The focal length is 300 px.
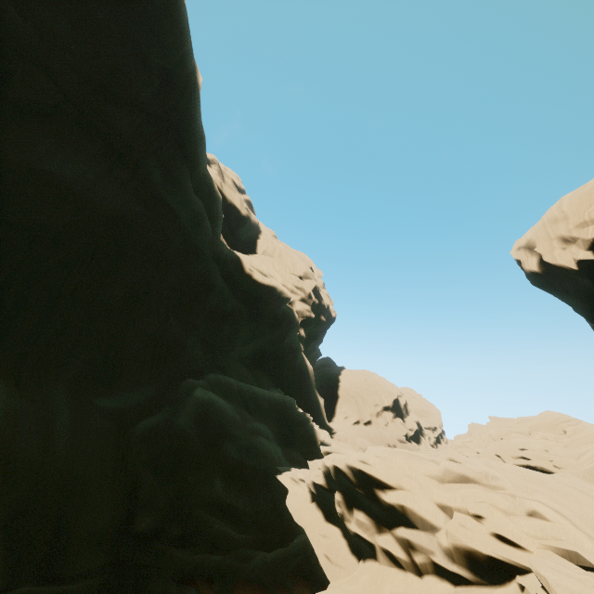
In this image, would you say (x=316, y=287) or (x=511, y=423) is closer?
(x=511, y=423)

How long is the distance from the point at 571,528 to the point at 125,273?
1943cm

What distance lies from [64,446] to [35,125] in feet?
41.9

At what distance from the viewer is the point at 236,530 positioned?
13.5 m

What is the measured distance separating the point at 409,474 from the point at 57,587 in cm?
1420

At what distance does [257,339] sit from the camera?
32250 millimetres

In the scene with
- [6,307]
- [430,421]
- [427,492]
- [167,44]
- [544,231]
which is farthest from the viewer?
[430,421]

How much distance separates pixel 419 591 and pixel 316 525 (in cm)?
393

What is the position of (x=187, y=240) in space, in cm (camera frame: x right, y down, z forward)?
(-783, -403, 2133)

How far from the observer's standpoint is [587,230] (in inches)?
742

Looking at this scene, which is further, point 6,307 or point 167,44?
point 167,44

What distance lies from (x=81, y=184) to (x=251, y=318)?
18.2 metres

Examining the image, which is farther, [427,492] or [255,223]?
[255,223]

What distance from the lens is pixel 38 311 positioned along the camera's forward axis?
12.4m

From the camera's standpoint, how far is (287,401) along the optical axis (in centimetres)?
2528

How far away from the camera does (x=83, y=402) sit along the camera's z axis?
14.4 meters

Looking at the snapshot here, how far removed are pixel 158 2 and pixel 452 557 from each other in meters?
26.5

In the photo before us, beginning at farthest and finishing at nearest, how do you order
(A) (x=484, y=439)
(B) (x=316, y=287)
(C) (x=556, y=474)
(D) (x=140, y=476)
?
(B) (x=316, y=287)
(A) (x=484, y=439)
(D) (x=140, y=476)
(C) (x=556, y=474)

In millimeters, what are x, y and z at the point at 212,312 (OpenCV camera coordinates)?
(-6813, 1229, 23828)

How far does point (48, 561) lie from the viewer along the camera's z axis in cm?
991

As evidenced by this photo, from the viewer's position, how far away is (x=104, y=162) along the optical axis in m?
14.4

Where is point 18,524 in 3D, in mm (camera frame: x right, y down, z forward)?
(-8833, 7216, 9406)

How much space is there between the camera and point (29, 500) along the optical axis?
31.6ft
